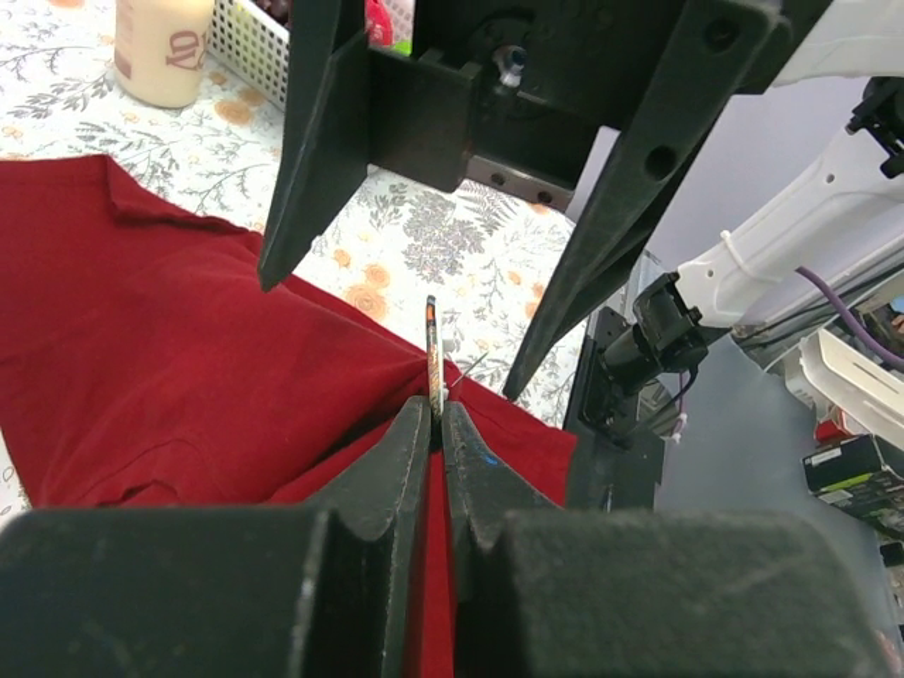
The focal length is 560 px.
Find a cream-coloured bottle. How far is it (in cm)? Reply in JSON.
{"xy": [161, 34], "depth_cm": 48.3}
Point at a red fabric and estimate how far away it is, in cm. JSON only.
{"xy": [161, 382], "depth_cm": 38.2}
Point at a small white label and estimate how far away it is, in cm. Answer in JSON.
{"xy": [839, 495], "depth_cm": 70.9}
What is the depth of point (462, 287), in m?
0.61
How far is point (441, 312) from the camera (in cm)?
57.6
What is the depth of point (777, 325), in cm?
83.3
